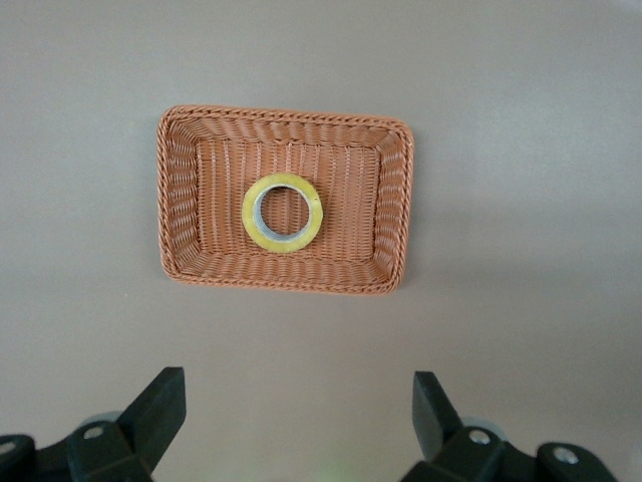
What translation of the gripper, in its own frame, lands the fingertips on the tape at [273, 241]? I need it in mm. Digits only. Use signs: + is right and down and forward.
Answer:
(-64, -32, +405)
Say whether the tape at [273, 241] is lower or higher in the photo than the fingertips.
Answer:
higher
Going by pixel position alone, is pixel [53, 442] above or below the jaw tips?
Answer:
below
